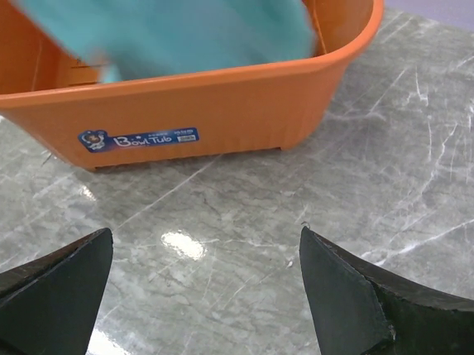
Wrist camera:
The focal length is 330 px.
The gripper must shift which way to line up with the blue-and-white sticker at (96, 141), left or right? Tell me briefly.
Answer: The answer is left.
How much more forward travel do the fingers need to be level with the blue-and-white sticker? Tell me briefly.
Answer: 17 cm more.
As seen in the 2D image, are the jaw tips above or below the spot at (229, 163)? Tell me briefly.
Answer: The jaw tips appear below the spot at (229, 163) in the 2D image.
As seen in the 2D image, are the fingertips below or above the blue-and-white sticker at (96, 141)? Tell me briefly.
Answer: The fingertips appear below the blue-and-white sticker at (96, 141) in the 2D image.
